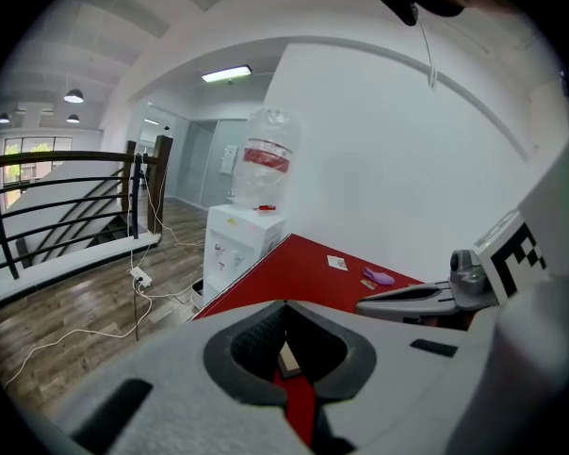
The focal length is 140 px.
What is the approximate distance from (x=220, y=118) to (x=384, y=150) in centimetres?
412.7

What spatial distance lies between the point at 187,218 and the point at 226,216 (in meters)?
2.698

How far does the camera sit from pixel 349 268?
58.9cm

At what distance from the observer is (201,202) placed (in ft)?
11.911

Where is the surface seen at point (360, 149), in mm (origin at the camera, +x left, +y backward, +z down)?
(-409, -665, -426)

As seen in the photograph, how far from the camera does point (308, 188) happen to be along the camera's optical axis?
77.9cm

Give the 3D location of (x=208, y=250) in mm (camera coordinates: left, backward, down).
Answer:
(368, -635, 108)

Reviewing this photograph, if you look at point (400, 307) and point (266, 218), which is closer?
point (400, 307)

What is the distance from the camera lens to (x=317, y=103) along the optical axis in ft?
2.245

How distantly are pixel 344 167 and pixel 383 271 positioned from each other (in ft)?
1.983

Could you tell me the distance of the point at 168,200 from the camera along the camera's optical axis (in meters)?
3.371

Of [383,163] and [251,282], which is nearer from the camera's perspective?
[251,282]

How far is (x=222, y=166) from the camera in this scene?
3285mm

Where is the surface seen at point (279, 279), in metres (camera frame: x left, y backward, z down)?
(0.015, -0.390, 0.148)

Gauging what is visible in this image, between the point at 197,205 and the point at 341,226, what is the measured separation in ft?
13.340

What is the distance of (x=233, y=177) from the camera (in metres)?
0.585

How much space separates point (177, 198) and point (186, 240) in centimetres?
303.6

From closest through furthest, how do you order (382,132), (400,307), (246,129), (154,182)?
1. (400,307)
2. (246,129)
3. (382,132)
4. (154,182)

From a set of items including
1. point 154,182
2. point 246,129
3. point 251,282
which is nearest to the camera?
point 251,282

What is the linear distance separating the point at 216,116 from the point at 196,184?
6.470 feet

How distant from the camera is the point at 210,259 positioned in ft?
2.118

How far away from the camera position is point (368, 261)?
73.5cm

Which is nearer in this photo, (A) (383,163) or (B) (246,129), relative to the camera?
(B) (246,129)
